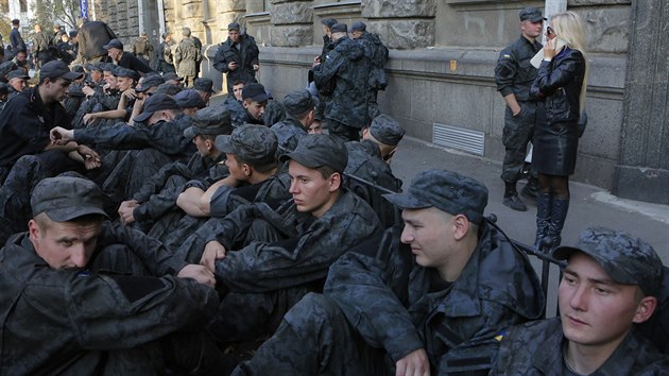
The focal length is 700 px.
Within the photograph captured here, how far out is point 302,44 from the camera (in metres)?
14.0

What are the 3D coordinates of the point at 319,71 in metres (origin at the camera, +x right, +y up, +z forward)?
(-0.21, 1.56, 9.41)

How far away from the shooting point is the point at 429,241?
9.28 feet

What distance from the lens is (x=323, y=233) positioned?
347 cm

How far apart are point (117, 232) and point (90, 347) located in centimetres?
81

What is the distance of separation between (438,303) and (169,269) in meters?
1.34

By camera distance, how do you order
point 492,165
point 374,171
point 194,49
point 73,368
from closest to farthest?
point 73,368 < point 374,171 < point 492,165 < point 194,49

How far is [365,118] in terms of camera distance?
9422 mm

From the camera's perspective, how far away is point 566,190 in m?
5.48

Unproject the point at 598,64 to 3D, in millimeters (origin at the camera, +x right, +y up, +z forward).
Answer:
(2665, 1249, 7090)

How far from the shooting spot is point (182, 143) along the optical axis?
19.8 ft

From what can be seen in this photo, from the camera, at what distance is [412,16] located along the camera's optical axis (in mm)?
10016

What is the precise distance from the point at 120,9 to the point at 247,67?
2176 centimetres

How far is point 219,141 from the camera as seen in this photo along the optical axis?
15.0ft

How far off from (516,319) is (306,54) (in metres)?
11.4

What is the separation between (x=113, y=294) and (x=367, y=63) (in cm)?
735

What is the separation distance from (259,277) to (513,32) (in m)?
6.20

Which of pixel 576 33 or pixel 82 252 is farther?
pixel 576 33

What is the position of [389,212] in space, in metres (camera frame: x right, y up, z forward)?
(0.36, -0.16, 4.56)

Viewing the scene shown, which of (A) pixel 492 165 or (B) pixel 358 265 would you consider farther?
(A) pixel 492 165

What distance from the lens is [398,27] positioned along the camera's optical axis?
33.7ft

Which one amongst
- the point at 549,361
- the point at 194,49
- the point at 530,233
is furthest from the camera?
the point at 194,49
